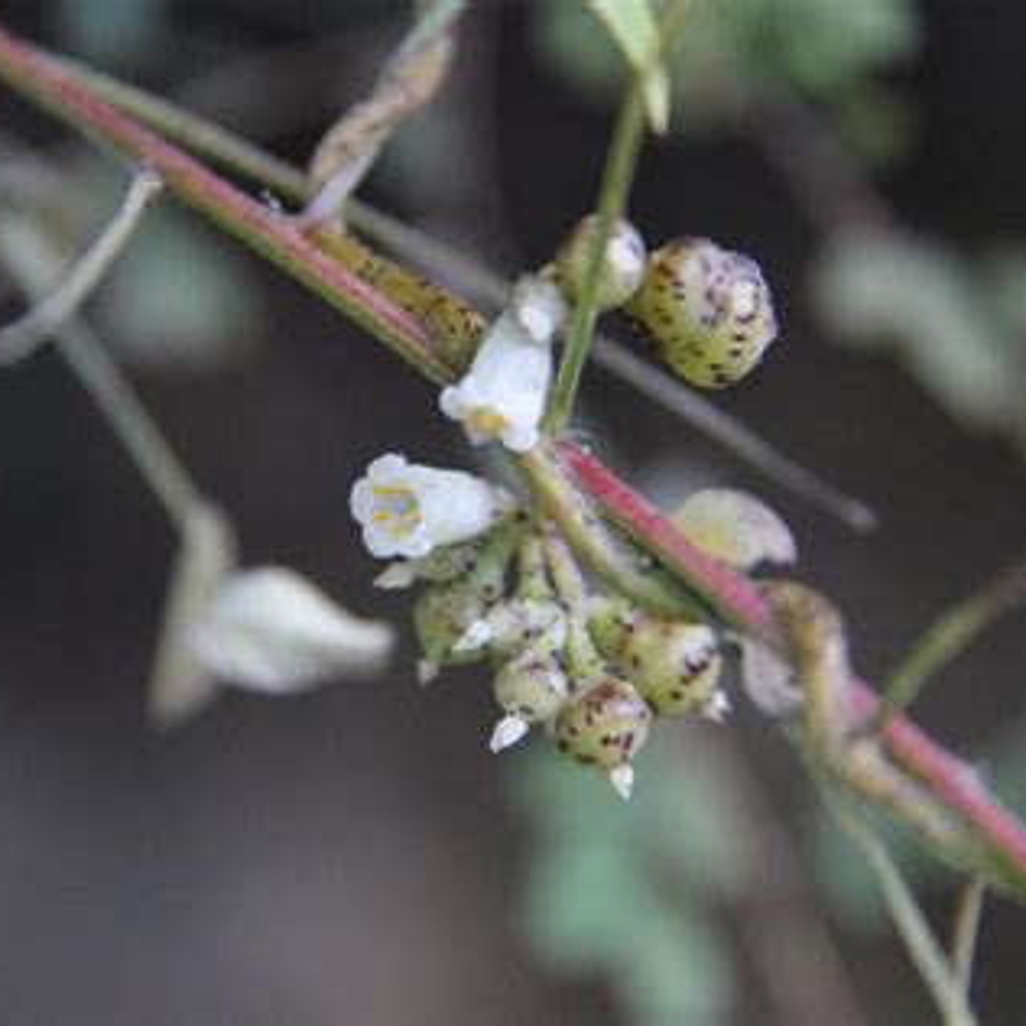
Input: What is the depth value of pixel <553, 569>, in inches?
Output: Around 3.0 in.
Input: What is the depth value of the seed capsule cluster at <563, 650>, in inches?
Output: Around 3.0 in.
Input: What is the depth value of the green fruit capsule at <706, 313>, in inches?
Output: Around 2.9 in.
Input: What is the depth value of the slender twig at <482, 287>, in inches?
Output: Around 3.7 in.
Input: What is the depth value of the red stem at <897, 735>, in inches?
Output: Around 2.8 in.
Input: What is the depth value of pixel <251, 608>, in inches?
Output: Around 3.8 in.
